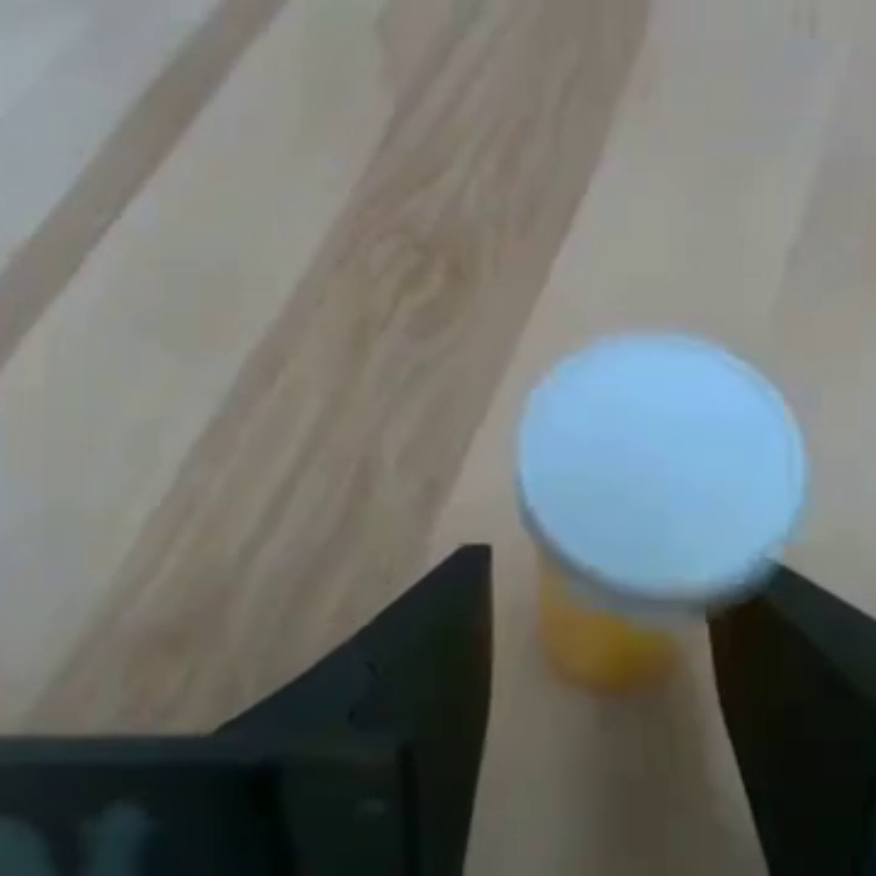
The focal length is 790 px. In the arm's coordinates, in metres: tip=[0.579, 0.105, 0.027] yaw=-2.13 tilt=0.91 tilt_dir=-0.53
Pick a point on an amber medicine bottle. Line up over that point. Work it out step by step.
Amber medicine bottle: pixel (658, 475)
Going straight down, the gripper lands at: (596, 579)
Offset right in the picture ~ 0.004 m
Offset up in the picture ~ -0.004 m
Picture right, in the arm's axes = (cos(yaw), sin(yaw)) = (cos(-2.13), sin(-2.13)) = (-0.531, -0.848)
Picture up, in the arm's axes = (-sin(yaw), cos(yaw)) = (0.848, -0.531)
Move = offset right * picture right + offset up * picture up = 0.004 * (-0.531, -0.848) + (-0.004) * (0.848, -0.531) = (-0.006, -0.001) m
Target = tip + move = (0.579, 0.105) + (-0.006, -0.001) = (0.573, 0.104) m
Distance to move = sqrt((-0.006)**2 + (-0.001)**2) = 0.006 m
Lined up before the move (within 0.02 m)? 0.006 < 0.02, so yes
